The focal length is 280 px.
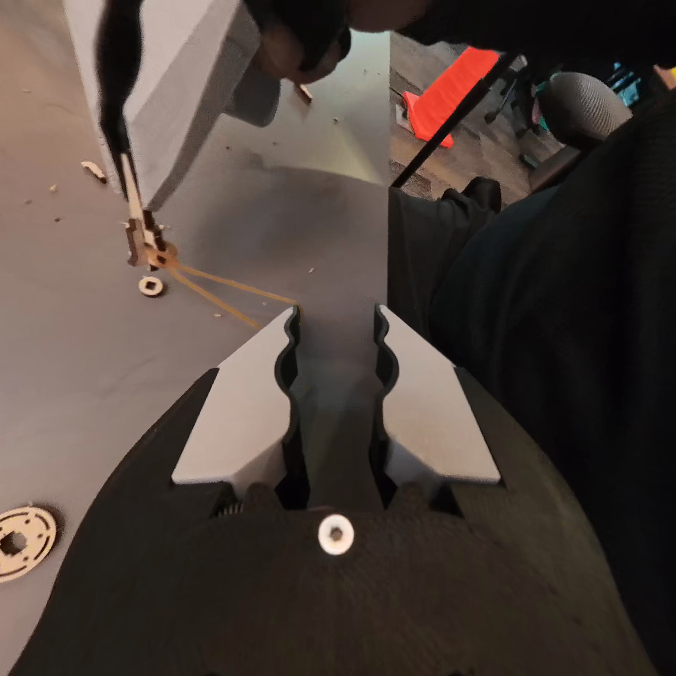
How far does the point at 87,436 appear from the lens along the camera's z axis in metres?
0.112

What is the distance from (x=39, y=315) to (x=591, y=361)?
232 mm

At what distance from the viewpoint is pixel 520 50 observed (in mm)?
186

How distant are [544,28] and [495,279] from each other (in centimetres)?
15.3

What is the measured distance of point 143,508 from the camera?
0.056 meters

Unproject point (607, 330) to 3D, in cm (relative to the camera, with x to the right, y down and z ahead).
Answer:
(11.5, -0.3, 12.1)

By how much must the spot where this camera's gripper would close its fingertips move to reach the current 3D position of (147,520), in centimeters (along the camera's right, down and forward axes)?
(-3.7, 5.1, -9.7)

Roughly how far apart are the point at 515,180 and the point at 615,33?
2.360 m

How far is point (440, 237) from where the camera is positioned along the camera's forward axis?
26.0 centimetres

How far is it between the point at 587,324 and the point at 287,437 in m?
0.140

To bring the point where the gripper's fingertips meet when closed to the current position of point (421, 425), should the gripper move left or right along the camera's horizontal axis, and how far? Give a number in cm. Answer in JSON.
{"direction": "right", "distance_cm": 2.1}

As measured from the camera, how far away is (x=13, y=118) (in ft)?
0.429

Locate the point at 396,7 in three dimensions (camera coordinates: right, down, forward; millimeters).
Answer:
(28, -157, 135)

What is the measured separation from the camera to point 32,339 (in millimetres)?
113

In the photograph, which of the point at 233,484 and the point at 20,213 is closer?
the point at 233,484

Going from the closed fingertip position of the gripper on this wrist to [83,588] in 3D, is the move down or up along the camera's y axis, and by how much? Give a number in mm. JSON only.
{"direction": "down", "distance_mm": 56}

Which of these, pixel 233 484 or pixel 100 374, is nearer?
pixel 233 484

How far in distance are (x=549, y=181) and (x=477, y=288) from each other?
11.44 inches

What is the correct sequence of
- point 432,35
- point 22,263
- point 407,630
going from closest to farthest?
point 407,630 → point 22,263 → point 432,35

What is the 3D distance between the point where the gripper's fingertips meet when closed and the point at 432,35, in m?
0.170

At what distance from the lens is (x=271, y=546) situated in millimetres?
48

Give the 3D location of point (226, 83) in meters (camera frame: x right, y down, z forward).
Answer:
(-0.033, -0.076, 0.085)

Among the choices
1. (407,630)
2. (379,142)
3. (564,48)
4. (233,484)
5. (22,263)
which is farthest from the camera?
(379,142)

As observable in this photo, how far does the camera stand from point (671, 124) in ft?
0.410

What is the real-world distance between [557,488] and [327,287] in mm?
151

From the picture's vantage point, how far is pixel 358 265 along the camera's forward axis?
203mm

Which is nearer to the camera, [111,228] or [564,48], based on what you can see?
[111,228]
